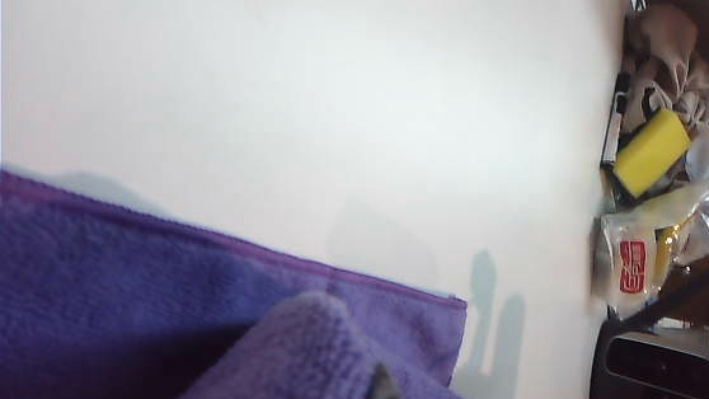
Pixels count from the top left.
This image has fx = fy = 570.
<question>how long is the yellow sponge</question>
<answer>About 10.9 cm</answer>
<question>Could you estimate how far the cloth is from the camera?</question>
<answer>About 16.9 cm</answer>
<question>Find the real distance, not the image one, between the yellow sponge near (649,153) and the cloth near (153,332).</question>
<answer>About 68.9 cm</answer>
